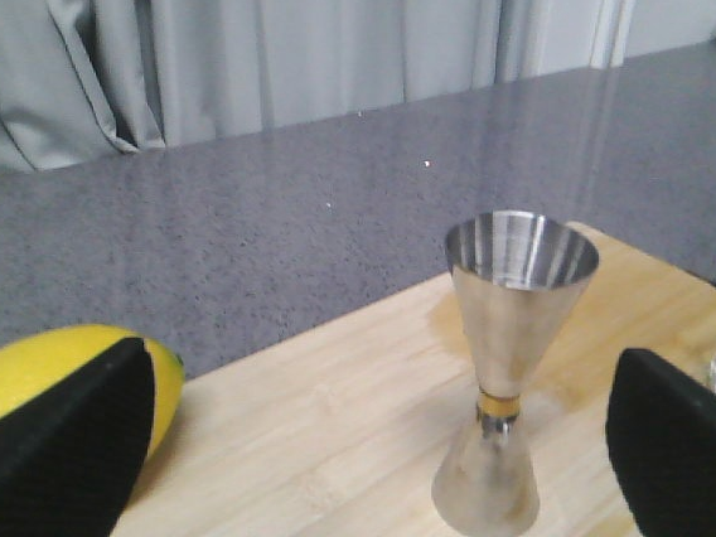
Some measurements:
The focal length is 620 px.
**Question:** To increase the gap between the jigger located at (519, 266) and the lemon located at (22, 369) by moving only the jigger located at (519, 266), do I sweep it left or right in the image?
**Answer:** right

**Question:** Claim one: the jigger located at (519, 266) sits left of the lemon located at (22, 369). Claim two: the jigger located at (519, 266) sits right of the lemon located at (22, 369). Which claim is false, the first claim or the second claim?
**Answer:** the first claim

